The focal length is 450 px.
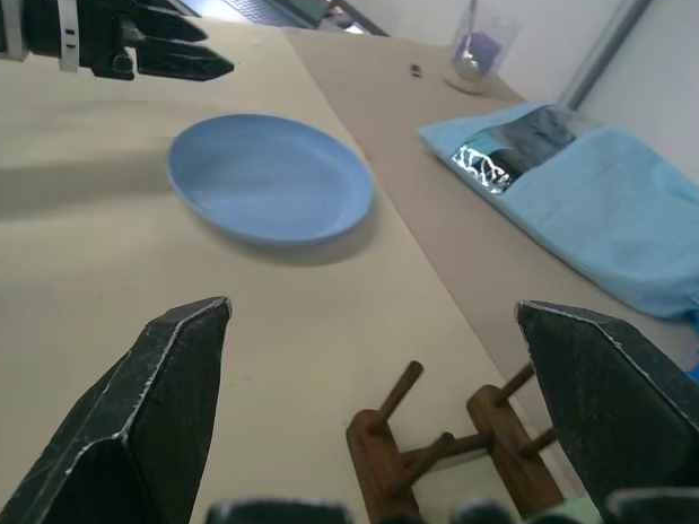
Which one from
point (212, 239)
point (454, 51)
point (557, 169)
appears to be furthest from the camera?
point (454, 51)

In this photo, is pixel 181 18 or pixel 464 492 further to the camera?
pixel 181 18

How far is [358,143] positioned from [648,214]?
12.59 inches

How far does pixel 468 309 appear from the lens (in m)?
0.39

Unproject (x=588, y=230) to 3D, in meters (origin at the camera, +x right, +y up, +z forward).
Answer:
(0.243, 0.031, 0.459)

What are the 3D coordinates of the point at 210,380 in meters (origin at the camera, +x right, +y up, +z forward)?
(-0.027, -0.023, 0.085)

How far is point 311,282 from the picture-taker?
361 millimetres

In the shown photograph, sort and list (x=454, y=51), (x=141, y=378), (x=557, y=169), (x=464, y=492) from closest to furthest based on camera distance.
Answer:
1. (x=141, y=378)
2. (x=464, y=492)
3. (x=557, y=169)
4. (x=454, y=51)

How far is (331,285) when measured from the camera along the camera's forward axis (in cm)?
36.5

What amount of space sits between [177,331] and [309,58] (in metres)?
0.66

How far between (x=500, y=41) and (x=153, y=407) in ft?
2.50

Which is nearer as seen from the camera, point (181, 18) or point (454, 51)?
point (181, 18)

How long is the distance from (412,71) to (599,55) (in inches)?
15.08

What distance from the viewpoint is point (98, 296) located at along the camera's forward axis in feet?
0.98

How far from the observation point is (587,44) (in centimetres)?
85.9

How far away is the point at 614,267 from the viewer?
43.7cm

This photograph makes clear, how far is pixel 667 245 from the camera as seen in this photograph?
439mm

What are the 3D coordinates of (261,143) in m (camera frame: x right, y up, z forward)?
(-0.092, 0.123, 0.467)

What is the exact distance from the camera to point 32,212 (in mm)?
331

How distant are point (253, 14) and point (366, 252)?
3.194 feet

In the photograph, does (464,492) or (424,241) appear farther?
(424,241)

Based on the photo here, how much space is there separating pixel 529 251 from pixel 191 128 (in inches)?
14.04

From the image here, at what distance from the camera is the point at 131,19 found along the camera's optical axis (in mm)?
331
